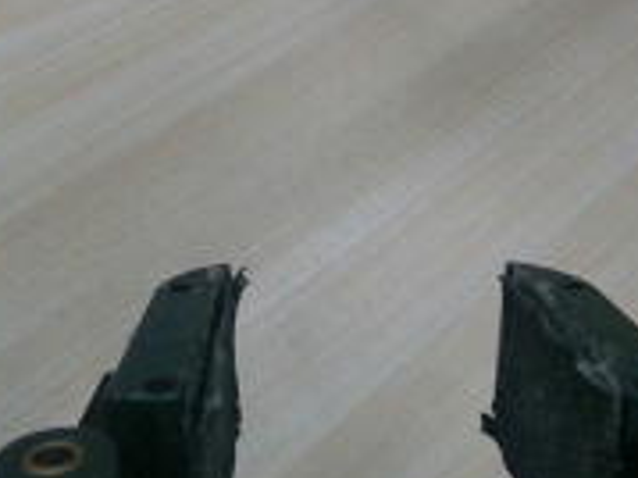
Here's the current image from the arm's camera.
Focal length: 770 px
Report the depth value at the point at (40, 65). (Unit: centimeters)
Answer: Looks like 19.0 cm.
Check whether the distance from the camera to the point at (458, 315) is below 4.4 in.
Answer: nope
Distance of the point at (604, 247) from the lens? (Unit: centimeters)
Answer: Approximately 18.5 cm.
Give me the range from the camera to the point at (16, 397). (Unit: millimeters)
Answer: That's 149 mm.
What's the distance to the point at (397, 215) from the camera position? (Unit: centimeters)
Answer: About 18.2 cm from the camera.
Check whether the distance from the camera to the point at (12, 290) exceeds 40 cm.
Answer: nope
